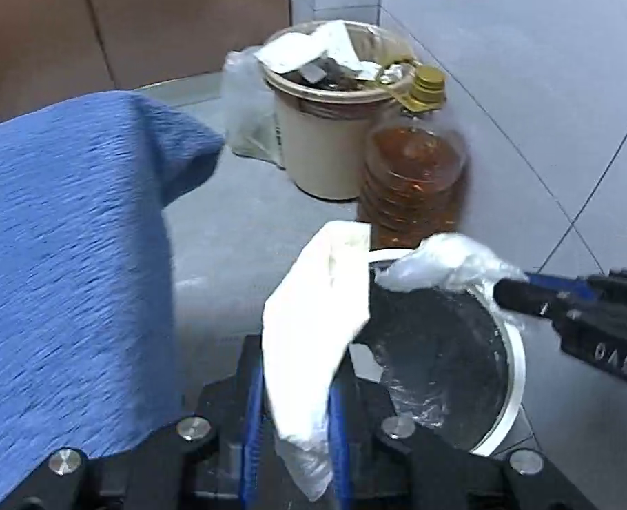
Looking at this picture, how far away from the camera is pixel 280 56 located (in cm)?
63.1

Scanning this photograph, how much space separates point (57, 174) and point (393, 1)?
70.2cm

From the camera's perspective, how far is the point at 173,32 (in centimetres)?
84.3

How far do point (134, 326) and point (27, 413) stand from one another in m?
0.072

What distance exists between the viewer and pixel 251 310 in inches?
27.86

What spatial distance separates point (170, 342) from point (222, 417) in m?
0.165

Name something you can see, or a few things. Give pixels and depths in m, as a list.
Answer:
- blue-towelled table [13,269]: 0.201 m

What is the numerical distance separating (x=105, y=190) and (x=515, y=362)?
0.384 metres

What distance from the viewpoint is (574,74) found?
357mm

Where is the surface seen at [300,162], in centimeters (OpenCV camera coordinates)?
(-2.5, -17.1, 77.9)

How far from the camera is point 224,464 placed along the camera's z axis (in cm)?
7.4

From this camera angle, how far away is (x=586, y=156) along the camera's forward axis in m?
0.380

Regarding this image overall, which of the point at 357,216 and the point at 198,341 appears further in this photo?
the point at 357,216

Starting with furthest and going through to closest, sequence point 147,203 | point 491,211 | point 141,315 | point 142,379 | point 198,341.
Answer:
point 198,341 > point 491,211 > point 147,203 > point 141,315 > point 142,379

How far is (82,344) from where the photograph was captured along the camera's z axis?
0.176 meters

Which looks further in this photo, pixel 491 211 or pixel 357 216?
pixel 357 216

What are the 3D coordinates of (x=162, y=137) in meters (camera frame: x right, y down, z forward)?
(-0.126, -0.098, 0.330)

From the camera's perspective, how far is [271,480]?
54.9 cm
